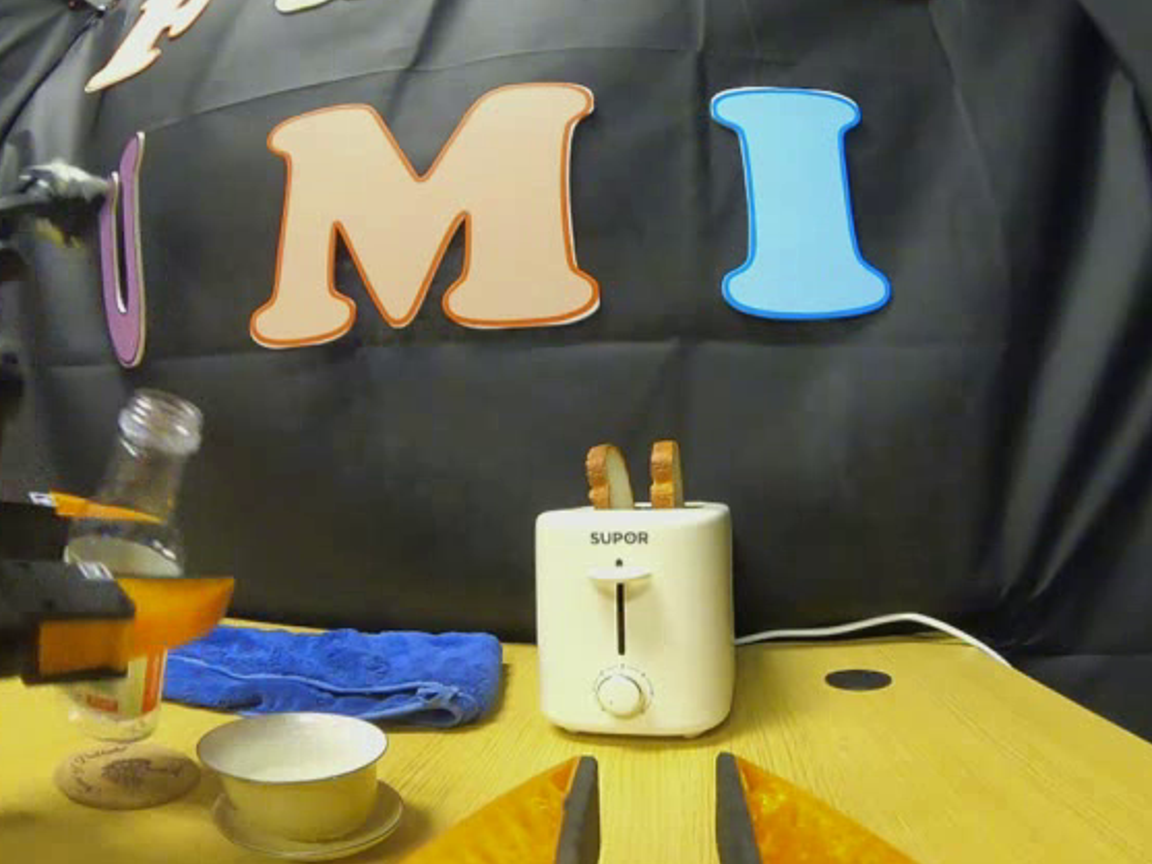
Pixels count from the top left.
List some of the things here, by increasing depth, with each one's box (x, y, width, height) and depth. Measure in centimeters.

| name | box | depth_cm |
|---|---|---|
| white toaster | [536, 502, 198, 236] | 40.9 |
| blue towel | [163, 626, 340, 102] | 45.0 |

